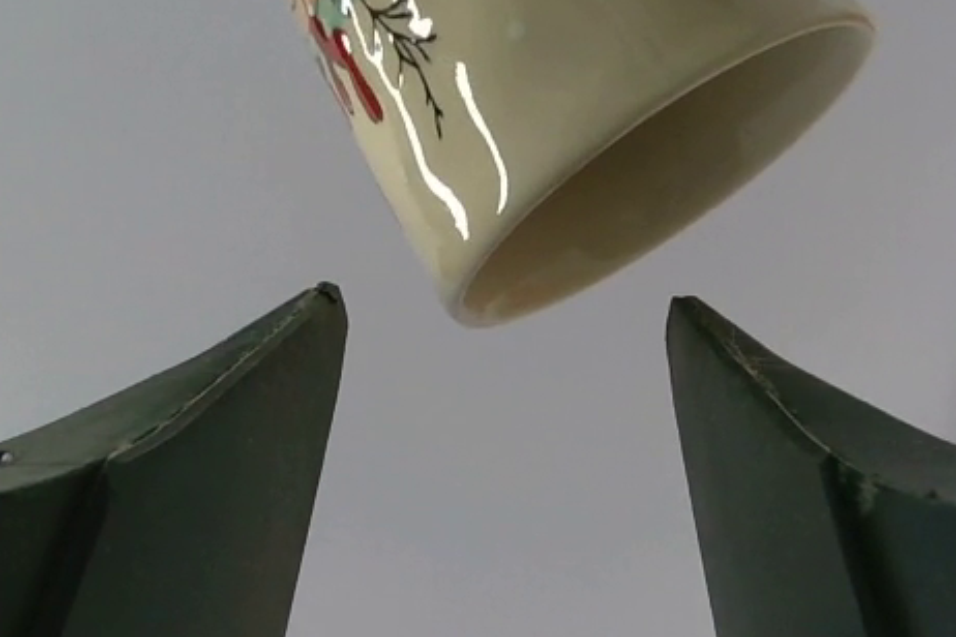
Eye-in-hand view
How far would the fingers have to move in a straight line to touch the mug seen at (570, 34)? (Unit: cm) Round it. Digits only. 5
